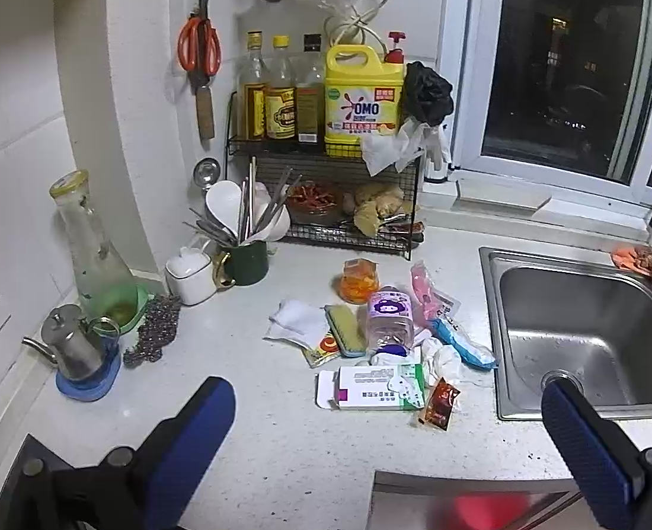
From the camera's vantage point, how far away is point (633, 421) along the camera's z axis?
1.027 ft

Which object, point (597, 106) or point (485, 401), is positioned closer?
point (485, 401)

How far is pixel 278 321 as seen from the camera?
1.700 ft

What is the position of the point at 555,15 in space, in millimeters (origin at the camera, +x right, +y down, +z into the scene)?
(446, -534, 511)

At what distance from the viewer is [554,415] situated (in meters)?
0.087

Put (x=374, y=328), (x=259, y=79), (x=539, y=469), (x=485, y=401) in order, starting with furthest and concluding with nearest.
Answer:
1. (x=259, y=79)
2. (x=374, y=328)
3. (x=485, y=401)
4. (x=539, y=469)

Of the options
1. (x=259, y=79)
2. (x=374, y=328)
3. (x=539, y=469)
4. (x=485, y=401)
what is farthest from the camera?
(x=259, y=79)

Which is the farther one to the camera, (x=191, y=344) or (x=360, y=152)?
(x=360, y=152)

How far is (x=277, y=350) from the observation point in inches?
18.87

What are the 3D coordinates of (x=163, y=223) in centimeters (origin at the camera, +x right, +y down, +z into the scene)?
(-25.2, -6.4, 52.1)

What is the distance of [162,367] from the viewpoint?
45.7 cm

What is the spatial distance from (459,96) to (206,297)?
2.011 feet

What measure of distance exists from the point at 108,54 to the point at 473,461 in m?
0.631

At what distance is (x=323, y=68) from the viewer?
548 mm

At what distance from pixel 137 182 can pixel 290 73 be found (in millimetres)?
311

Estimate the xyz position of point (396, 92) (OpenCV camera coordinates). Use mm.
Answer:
(109, -287, 550)

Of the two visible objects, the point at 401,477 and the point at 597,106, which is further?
the point at 597,106

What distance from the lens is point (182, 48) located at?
0.430 m

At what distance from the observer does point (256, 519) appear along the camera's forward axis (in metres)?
0.295

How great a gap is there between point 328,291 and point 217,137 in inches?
13.07

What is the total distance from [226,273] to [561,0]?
857 millimetres

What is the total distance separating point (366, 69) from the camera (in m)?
0.530

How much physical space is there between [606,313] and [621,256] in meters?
0.134
